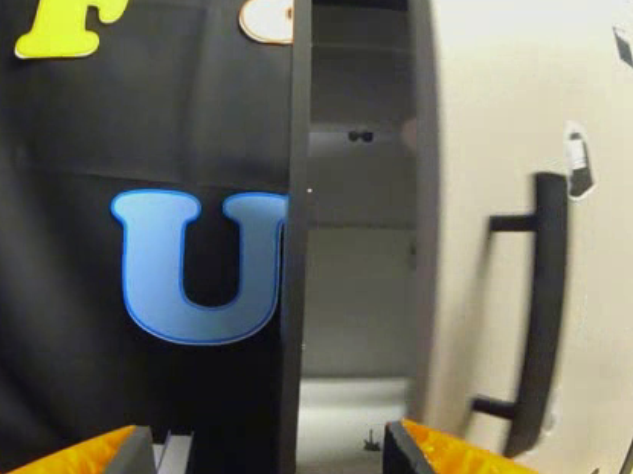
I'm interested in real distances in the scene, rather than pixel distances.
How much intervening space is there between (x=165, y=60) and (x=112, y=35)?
5.22 inches

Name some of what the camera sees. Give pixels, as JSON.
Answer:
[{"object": "dark-framed cabinet", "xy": [308, 255]}]

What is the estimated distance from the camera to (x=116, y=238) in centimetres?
83.3

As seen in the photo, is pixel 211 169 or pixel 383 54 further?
pixel 211 169

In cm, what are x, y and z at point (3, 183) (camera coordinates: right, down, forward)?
(-59.8, -10.7, 79.3)

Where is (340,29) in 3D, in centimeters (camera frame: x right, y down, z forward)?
(4.5, -36.6, 70.1)

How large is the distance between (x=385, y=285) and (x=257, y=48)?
0.580 m

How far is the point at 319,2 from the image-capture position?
2.216 feet

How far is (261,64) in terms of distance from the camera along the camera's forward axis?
0.892 m

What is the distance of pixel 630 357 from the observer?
352 millimetres

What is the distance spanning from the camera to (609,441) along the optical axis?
35.3cm

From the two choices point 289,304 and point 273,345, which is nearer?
point 289,304

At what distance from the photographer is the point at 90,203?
82.5 centimetres

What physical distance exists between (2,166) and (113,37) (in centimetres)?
37.1

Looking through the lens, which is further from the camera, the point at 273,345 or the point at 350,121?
the point at 273,345

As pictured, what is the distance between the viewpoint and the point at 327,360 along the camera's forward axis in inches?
27.69

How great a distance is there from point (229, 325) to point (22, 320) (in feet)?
1.325

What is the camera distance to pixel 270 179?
0.872 meters
